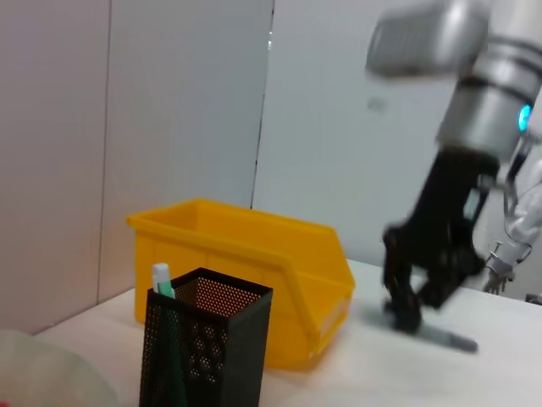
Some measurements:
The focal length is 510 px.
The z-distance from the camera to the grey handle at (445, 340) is 61.4 cm.
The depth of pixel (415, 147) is 84.4 cm.
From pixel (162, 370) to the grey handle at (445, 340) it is 37.1 cm.
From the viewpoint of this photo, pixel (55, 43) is 47.4 cm away.
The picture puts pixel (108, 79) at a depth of 54.7 cm.
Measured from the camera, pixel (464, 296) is 76.9 cm away.
